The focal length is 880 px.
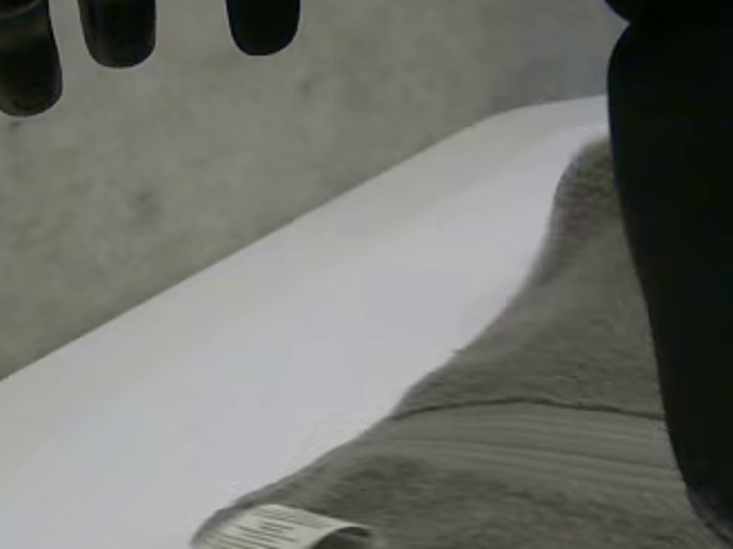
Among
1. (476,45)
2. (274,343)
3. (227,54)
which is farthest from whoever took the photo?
(476,45)

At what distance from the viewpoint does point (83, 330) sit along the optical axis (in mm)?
693

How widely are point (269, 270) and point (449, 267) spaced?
169 millimetres

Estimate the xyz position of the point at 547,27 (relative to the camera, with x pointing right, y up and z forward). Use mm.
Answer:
(207, 282, 1071)

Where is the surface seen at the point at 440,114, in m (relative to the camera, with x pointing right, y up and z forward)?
(0.076, 0.166, 0.959)

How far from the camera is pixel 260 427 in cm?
47.4

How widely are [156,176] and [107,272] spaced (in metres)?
0.092

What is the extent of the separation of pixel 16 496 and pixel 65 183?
291 millimetres

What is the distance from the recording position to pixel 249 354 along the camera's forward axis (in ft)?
1.879

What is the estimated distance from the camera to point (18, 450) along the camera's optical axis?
0.527m

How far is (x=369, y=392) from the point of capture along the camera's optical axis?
480 mm

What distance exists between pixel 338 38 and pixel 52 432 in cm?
48.9

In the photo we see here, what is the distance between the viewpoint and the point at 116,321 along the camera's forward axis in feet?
2.310

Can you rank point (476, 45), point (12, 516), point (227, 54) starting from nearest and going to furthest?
1. point (12, 516)
2. point (227, 54)
3. point (476, 45)

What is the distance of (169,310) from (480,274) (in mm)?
256

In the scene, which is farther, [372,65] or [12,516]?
[372,65]

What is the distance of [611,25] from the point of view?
1159 mm

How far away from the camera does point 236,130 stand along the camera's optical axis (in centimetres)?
78.9

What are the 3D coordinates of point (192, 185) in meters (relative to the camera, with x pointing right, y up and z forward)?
(-0.151, 0.076, 0.758)

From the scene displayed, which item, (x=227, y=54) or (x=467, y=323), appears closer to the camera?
(x=467, y=323)

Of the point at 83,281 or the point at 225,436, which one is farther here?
the point at 83,281

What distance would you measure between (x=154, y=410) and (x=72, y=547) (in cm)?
13.2

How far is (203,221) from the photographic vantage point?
0.767 m
